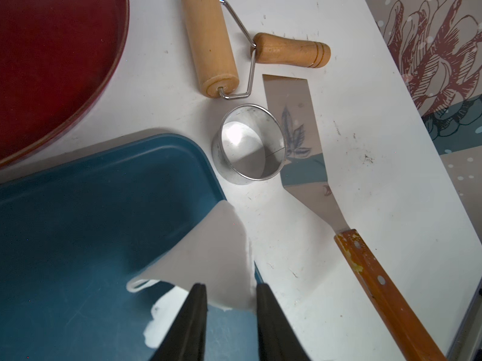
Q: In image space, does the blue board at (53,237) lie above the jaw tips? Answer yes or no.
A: Yes
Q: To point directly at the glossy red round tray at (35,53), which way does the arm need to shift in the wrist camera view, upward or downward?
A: Up
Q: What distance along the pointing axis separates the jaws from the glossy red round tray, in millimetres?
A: 124mm
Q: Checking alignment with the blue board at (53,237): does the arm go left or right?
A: Left
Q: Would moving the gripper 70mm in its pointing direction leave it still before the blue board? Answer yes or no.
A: No
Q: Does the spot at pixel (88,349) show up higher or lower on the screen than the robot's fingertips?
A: Lower
